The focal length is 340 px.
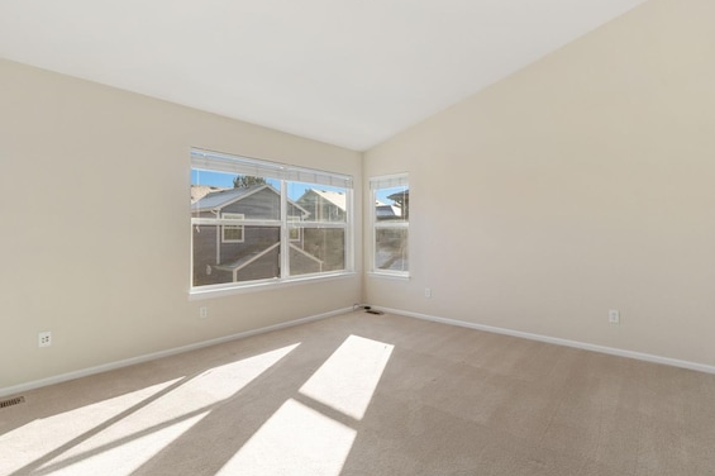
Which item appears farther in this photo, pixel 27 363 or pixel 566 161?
pixel 566 161

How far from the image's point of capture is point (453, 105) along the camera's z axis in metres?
4.23

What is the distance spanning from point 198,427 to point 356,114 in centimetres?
343

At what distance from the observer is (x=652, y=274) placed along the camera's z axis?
3.05 meters

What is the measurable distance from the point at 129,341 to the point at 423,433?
2648mm

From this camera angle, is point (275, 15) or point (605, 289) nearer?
point (275, 15)

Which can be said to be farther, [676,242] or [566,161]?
[566,161]

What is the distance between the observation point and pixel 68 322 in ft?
9.16

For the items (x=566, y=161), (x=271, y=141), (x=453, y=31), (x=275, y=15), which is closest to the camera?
(x=275, y=15)

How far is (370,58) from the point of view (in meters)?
3.12

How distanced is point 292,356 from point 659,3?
180 inches

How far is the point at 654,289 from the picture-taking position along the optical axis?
3.04m

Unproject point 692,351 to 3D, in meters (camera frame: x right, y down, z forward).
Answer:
(2.89, 0.97, 2.89)

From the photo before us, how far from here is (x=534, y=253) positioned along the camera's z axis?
12.1ft

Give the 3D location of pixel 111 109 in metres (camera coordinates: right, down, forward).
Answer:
(-2.10, -1.10, 2.94)

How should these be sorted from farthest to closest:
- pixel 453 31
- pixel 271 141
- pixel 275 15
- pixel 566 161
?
1. pixel 271 141
2. pixel 566 161
3. pixel 453 31
4. pixel 275 15

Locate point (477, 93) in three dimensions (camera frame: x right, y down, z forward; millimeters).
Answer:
(1449, -1742, 4027)

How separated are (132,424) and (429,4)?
357 cm

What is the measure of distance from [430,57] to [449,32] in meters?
0.34

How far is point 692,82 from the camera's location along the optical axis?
2.83 meters

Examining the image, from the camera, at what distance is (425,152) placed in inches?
178

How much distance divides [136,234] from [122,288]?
48 centimetres

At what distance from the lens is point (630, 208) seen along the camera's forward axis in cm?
313
